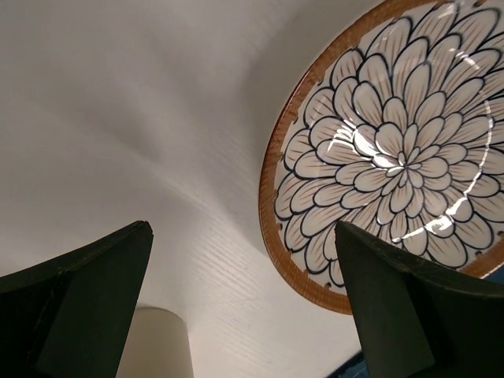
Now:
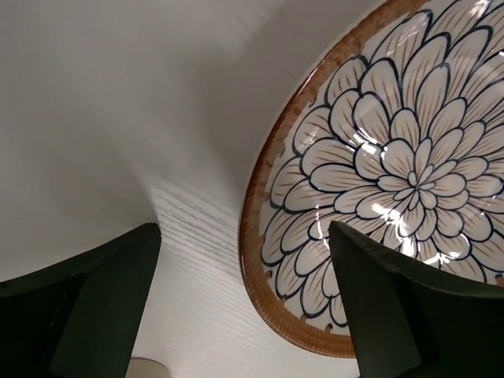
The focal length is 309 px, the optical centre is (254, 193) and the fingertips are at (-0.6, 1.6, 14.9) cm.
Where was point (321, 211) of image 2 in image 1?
[325, 181]
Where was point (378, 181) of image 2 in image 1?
[373, 158]
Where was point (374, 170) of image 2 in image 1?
[369, 148]
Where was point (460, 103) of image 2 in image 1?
[440, 96]
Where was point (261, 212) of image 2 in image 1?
[277, 169]
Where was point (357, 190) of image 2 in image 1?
[355, 164]
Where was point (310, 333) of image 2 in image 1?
[312, 286]
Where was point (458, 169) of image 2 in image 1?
[441, 154]
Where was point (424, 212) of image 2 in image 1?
[412, 190]
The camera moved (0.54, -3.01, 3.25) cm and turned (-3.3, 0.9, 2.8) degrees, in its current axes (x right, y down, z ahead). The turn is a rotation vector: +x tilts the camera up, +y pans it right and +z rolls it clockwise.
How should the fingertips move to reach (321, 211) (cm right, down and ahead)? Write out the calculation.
Match in image 1: (325, 181)
Lens distortion: small
With the camera's turn undone = (325, 181) rotated by (3.3, -0.9, -2.8) degrees = (319, 160)
Parallax in y = 160 − 211 = -51 px
Pixels from centre = 160 − 193 = -33 px
Depth = (focal length × move down − pixels from centre × move ahead) / parallax = (309 × (-3.01) − (-33) × 3.25) / (-51) = (-930.09 − (-107.25)) / (-51) = -822.84 / (-51) = 16.1 cm
Right of the camera = (x − centre x) × depth / focal length = (321 − 254) × 16.1 / 309 = 3.5 cm
Down from the camera = (y − centre y) × depth / focal length = (211 − 193) × 16.1 / 309 = 0.9 cm
Offset = (right, down, depth) − fingertips = (3.5, 0.9, 16.1) − (-0.6, 1.6, 14.9) = (4.1, -0.7, 1.2) cm
If I closed now, would that point be between the fingertips? maybe
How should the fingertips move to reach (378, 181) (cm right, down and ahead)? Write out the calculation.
Match in image 1: (373, 158)
Lens distortion: small
With the camera's turn undone = (373, 158) rotated by (3.3, -0.9, -2.8) degrees = (366, 134)
Parallax in y = 134 − 181 = -47 px
Pixels from centre = 134 − 193 = -59 px
Depth = (focal length × move down − pixels from centre × move ahead) / parallax = (309 × (-3.01) − (-59) × 3.25) / (-47) = (-930.09 − (-191.75)) / (-47) = -738.34 / (-47) = 15.7 cm
Right of the camera = (x − centre x) × depth / focal length = (378 − 254) × 15.7 / 309 = 6.3 cm
Down from the camera = (y − centre y) × depth / focal length = (181 − 193) × 15.7 / 309 = -0.6 cm
Offset = (right, down, depth) − fingertips = (6.3, -0.6, 15.7) − (-0.6, 1.6, 14.9) = (6.9, -2.2, 0.8) cm
If I closed now, would that point be between the fingertips? no
